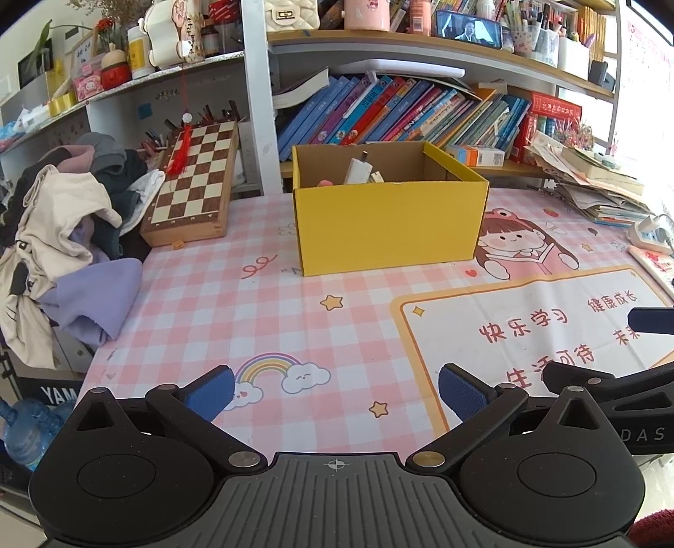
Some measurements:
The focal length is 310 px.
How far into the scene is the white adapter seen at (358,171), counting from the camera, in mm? 401 mm
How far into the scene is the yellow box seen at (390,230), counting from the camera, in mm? 368 mm
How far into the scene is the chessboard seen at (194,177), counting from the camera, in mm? 487 mm
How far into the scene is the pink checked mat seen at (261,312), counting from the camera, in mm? 349 mm
